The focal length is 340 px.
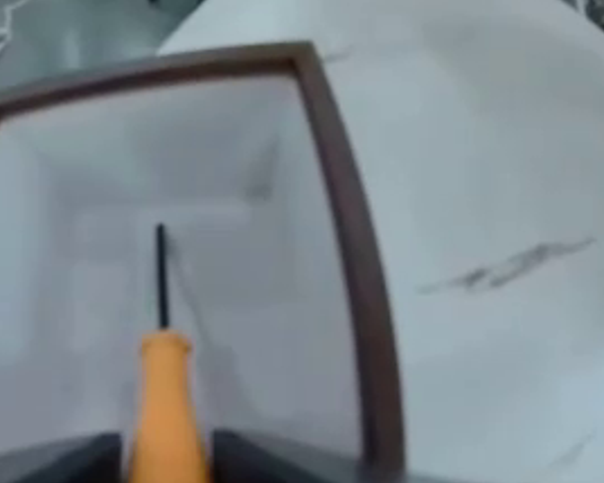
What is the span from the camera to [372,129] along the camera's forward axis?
0.773 feet

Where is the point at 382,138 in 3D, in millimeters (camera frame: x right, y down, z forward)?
(54, -67, 234)

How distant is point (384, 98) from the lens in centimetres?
24.9

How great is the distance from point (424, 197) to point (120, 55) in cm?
146.0

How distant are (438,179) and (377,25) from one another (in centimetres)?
15.0

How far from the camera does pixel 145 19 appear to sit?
4.249ft

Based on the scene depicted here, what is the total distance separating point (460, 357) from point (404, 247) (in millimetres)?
69

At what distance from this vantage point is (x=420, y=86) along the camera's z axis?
10.26 inches

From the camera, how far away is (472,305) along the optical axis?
20.5 cm

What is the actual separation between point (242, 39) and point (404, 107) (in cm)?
13.1

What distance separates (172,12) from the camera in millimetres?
1335

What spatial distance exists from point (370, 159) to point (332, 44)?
0.358 feet

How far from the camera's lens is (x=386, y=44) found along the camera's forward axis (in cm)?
27.4

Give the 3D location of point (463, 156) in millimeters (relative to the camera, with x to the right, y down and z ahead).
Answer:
(112, -57, 243)

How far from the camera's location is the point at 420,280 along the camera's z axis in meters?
0.20

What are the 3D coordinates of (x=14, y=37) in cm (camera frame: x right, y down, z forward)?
(-130.9, -109.9, 114.6)

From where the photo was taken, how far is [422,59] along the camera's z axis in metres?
0.27

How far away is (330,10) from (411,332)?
26.3cm
